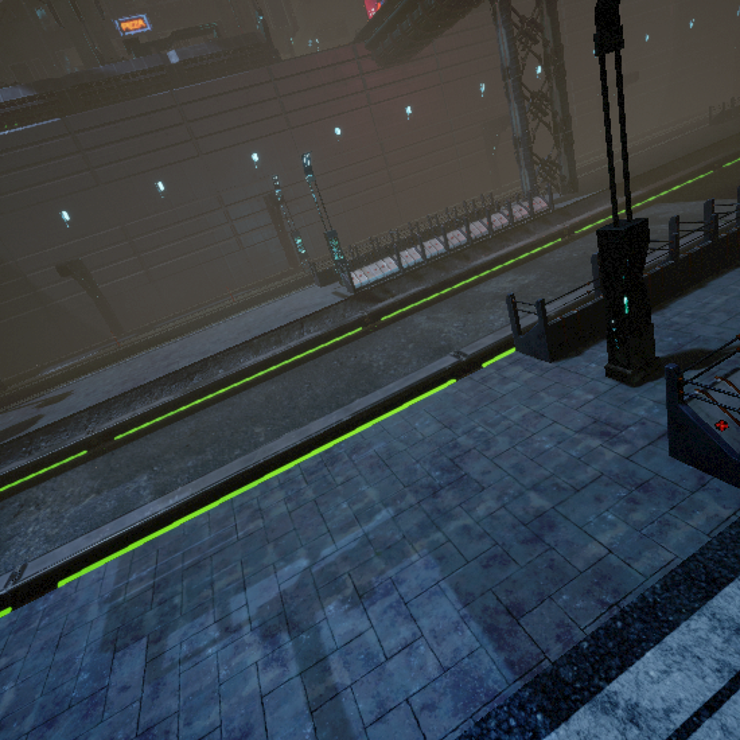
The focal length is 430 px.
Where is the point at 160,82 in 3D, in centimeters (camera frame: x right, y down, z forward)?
(-1232, -1702, 2582)

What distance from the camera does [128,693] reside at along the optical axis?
491 cm

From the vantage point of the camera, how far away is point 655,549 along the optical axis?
430cm

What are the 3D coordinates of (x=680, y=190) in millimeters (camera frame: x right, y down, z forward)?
(15061, -8715, 20188)

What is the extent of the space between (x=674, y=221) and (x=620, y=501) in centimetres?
780

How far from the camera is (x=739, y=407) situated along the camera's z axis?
4860 mm

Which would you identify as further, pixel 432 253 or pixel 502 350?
pixel 432 253

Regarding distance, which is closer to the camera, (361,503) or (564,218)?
(361,503)

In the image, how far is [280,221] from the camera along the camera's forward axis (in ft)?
93.9

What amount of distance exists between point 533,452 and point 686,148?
90.7ft

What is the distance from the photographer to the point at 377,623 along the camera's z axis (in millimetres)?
4625

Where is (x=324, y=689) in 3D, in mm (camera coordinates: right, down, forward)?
(-425, 3084, 4212)

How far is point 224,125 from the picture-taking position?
27088 mm

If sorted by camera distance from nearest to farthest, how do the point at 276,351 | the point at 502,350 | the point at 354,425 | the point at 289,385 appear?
1. the point at 354,425
2. the point at 502,350
3. the point at 289,385
4. the point at 276,351

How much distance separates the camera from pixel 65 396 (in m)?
18.1

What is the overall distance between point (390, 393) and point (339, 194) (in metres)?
24.7

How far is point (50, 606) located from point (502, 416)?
24.7 feet

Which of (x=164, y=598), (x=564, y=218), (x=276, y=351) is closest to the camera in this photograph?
(x=164, y=598)

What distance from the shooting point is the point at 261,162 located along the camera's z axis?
2859cm

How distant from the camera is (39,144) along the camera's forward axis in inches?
959

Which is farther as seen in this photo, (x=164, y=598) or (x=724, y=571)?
(x=164, y=598)

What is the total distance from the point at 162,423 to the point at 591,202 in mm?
21406

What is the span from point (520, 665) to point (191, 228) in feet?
97.8
